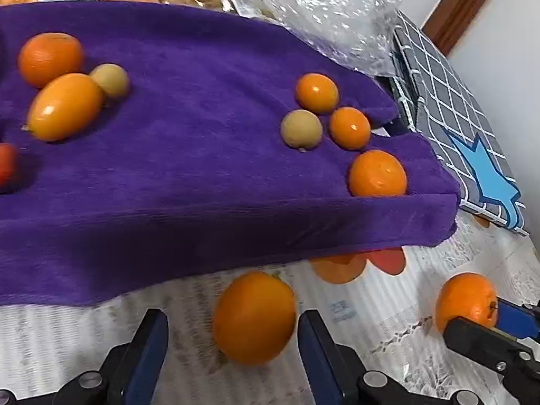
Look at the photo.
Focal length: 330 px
Operator: How must the purple towel seen at <181, 181> translate in the camera frame (left/right, up/down, forward/back) to arrive where the yellow-green fruit seen at <108, 76> is? Use cm.
Robot: left by 5 cm, up by 6 cm, back by 0 cm
Operator: in this photo, which way does the yellow-green fruit seen at <108, 76> have to slide to end up at the oval orange fruit seen at <255, 312>: right or left?
Robot: right
Operator: Depth from the camera, the purple towel seen at <181, 181> as reference: is the oval orange fruit seen at <255, 312> closer or farther?
Robot: closer
Operator: Is the oval orange fruit seen at <255, 312> over 2 cm wide? (yes/no)
Robot: yes
Operator: Compared with the oval orange fruit seen at <255, 312>, is the purple towel seen at <181, 181> down or up in the picture?
Robot: up
